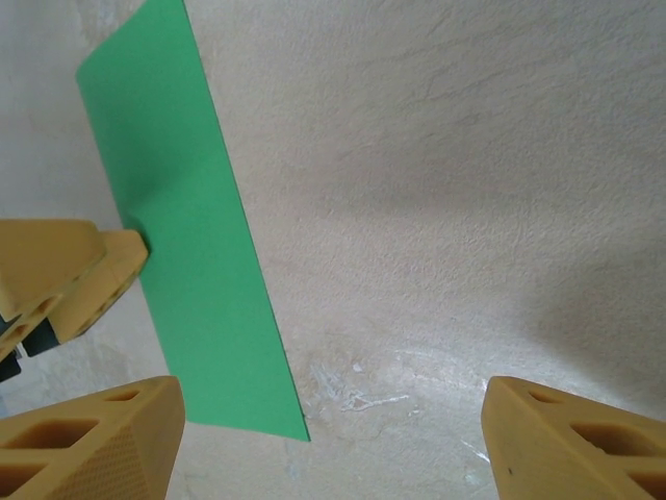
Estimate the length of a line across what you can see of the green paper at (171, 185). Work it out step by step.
Physical size ≈ 19.8 cm
Edges: (125, 24), (242, 427)
Size in pixels = √((242 − 125)² + (427 − 24)²) = 420 px
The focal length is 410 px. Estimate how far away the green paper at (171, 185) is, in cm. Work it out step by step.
Distance from the camera = focal length × physical size / size in pixels = 410 × 19.8 / 420 = 19.3 cm
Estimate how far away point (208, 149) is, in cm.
16.9
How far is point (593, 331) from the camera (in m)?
0.096
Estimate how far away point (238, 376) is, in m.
0.193
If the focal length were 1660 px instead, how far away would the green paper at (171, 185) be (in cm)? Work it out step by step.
Distance from the camera = focal length × physical size / size in pixels = 1660 × 19.8 / 420 = 78.3 cm
